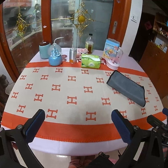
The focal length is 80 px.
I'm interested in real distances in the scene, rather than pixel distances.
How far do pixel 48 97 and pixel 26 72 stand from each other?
31.0 centimetres

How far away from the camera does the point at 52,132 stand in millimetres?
259

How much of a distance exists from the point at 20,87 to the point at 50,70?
236 mm

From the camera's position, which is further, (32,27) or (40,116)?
(32,27)

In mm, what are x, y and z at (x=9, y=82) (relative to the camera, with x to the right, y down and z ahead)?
(-1435, -57, 1025)

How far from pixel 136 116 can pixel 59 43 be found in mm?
964

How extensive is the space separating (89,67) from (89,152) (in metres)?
0.511

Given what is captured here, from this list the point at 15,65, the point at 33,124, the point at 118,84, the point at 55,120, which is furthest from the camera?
the point at 15,65

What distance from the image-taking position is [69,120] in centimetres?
31.0

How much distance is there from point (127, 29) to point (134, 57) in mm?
2594

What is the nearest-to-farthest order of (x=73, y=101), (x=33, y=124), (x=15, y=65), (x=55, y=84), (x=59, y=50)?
1. (x=33, y=124)
2. (x=73, y=101)
3. (x=55, y=84)
4. (x=59, y=50)
5. (x=15, y=65)

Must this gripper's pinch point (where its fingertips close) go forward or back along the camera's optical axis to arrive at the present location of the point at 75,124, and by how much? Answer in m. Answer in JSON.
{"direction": "forward", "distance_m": 0.172}

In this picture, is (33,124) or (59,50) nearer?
(33,124)

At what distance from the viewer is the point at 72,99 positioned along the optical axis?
0.381 metres

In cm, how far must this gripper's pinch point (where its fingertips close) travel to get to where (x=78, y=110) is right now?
23.3

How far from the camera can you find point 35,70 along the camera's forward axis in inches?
19.35

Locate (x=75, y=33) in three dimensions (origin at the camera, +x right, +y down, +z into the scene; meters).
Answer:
(-0.083, -0.539, 0.719)

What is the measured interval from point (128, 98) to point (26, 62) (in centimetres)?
130.2

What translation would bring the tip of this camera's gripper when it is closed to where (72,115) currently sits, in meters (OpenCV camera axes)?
(-0.039, 0.097, 0.197)

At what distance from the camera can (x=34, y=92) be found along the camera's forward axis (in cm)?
37.1

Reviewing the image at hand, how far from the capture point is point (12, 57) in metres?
0.780

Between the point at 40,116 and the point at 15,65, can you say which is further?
the point at 15,65

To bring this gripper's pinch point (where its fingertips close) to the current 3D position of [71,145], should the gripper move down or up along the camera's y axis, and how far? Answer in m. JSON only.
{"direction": "down", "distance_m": 0.197}

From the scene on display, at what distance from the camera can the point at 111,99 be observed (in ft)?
1.350

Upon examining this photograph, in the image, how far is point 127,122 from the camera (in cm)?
7.9

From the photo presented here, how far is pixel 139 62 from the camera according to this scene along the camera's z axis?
6.520ft

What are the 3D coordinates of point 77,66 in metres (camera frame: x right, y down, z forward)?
(-0.045, -0.122, 0.560)
